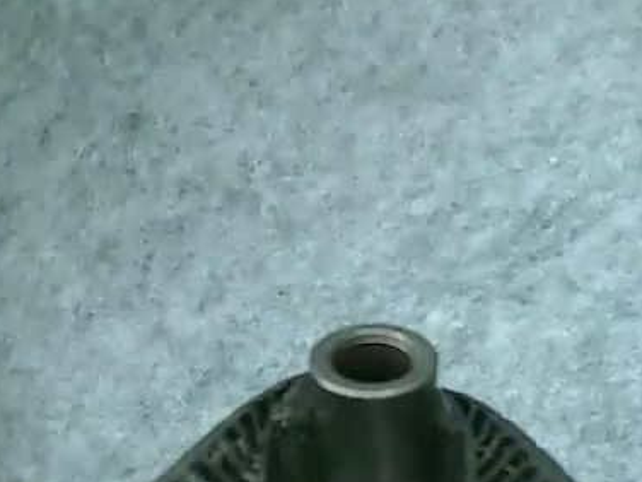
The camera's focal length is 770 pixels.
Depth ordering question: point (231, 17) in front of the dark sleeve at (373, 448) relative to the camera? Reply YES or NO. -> NO
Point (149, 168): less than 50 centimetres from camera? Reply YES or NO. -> YES
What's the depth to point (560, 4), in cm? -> 18.6
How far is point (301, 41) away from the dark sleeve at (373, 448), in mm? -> 135
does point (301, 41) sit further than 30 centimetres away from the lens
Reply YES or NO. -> NO
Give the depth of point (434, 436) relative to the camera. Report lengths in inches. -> 4.4
